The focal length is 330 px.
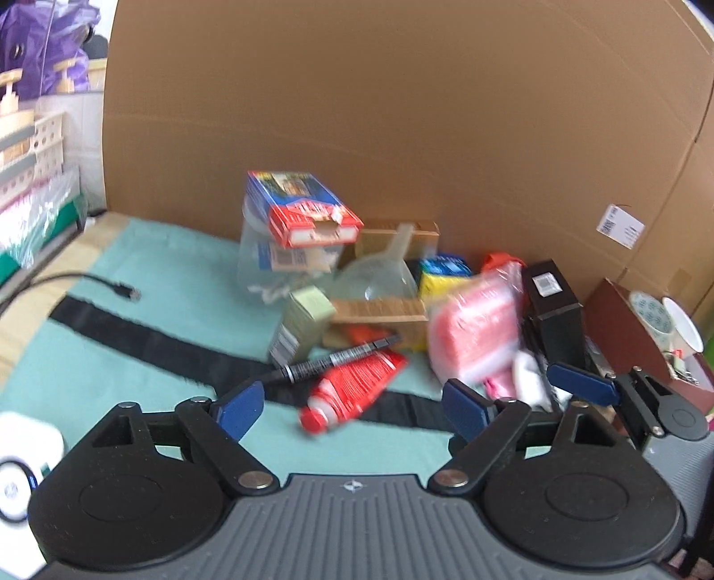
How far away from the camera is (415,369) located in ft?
0.914

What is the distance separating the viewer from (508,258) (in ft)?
1.101

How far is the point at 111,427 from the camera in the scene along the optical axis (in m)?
0.072

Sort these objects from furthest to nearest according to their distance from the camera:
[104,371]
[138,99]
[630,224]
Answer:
[630,224] > [138,99] > [104,371]

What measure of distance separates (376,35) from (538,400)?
352 mm

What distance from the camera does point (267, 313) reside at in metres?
0.276

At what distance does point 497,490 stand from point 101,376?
0.235m

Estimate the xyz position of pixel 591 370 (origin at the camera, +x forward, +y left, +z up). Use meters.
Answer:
(0.276, -0.249, -0.071)

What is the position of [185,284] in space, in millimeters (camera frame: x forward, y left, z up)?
(269, 149, 16)

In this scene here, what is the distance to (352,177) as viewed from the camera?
0.981 ft

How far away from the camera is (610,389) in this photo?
0.547ft

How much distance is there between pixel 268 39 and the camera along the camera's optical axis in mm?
213

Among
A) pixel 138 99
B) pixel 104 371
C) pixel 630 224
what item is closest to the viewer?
pixel 104 371

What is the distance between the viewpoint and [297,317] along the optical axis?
20.7 centimetres

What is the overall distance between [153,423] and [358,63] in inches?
11.37

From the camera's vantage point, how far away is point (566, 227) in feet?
1.040

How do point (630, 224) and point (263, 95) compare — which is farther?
point (630, 224)

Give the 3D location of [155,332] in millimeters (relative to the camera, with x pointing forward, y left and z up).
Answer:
(220, 150, -23)

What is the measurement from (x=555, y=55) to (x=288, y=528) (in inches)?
14.43

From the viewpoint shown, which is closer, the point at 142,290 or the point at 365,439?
the point at 365,439

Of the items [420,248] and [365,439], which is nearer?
[365,439]

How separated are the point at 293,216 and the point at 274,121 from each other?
0.122m

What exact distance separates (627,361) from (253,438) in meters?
0.402
